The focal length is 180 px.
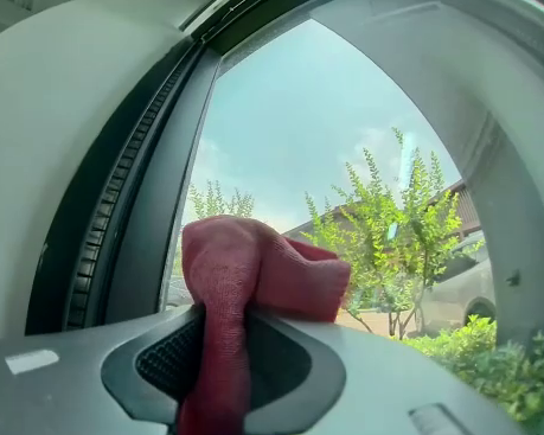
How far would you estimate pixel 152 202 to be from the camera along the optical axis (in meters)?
0.170

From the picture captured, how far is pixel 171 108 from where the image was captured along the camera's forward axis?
21.7 centimetres

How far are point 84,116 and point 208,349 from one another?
0.950 ft

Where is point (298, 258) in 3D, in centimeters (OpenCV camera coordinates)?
(1.6, 2.4, 10.7)

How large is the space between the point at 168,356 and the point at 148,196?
169mm

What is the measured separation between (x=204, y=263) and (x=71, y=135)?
22.8 cm

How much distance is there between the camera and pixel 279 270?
0.342ft

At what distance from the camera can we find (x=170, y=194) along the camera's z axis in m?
0.194

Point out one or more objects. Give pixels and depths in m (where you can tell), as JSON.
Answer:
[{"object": "cloth", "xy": [238, 274], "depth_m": 0.097}, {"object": "glass", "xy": [327, 145]}]

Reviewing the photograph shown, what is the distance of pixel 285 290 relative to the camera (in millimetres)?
102

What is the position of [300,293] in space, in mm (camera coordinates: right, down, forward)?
(18, 44, 102)

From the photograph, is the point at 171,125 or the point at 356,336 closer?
the point at 356,336

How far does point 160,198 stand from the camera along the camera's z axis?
0.594 ft

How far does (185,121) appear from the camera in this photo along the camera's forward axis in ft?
0.790

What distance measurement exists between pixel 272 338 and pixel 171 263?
0.512 ft

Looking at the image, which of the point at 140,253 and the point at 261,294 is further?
the point at 140,253

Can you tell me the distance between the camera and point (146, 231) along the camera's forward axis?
0.157m

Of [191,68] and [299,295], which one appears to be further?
[191,68]
